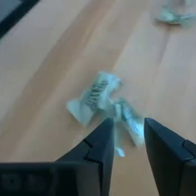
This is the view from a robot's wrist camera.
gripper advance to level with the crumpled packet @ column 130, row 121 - 3.6 cm
